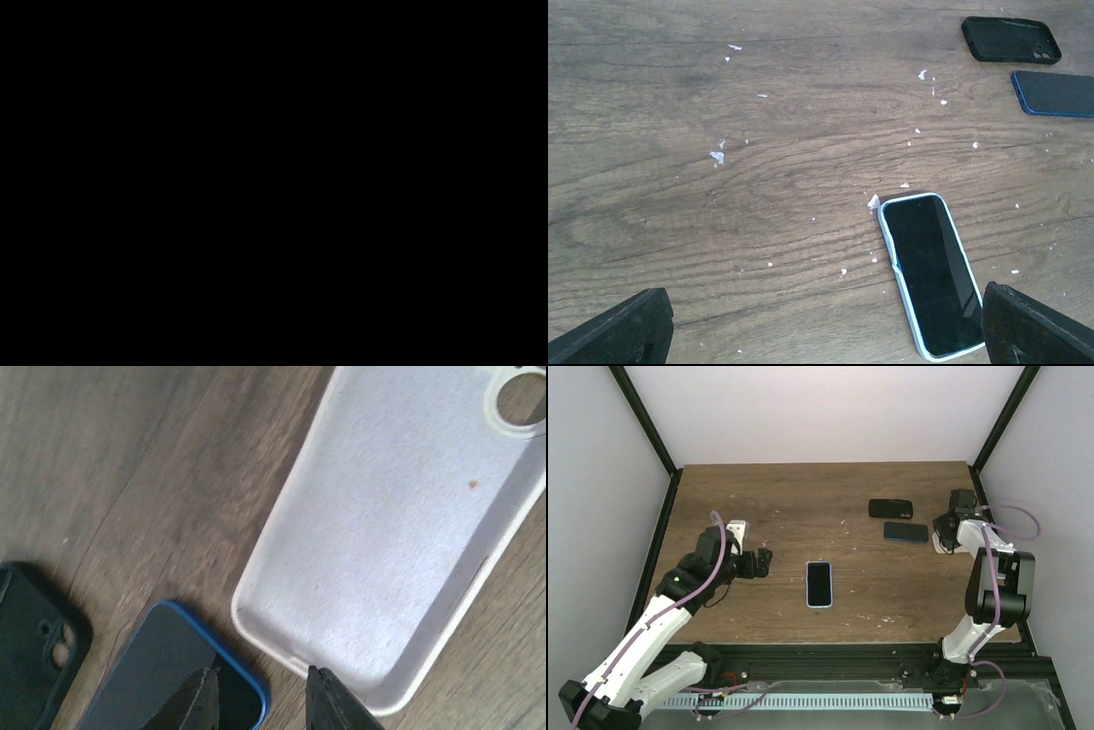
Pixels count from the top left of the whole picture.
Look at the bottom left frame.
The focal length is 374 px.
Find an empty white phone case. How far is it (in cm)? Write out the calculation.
Position in the image: (411, 520)
Endpoints: (299, 451), (507, 545)
Size in the image = sqrt((507 - 299)^2 + (545 - 451)^2) = 228 px
Actual size ≈ 7.7 cm
Depth = focal length * actual size / size in the image = 374 * 7.7 / 228 = 12.6 cm
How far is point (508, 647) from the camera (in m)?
0.125
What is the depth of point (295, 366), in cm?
14.7
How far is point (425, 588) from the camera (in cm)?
13.0
